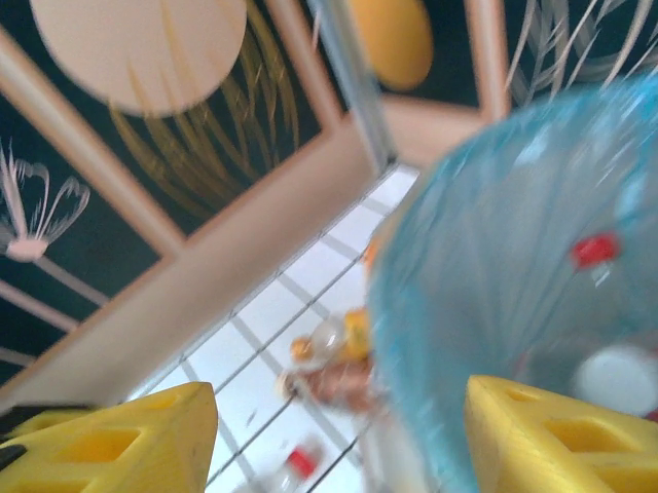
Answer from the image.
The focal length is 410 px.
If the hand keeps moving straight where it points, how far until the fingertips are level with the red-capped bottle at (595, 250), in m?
0.204
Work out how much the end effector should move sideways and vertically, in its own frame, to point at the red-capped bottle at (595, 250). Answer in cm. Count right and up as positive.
(+19.8, -6.2)
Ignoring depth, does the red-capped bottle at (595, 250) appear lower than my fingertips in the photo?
no
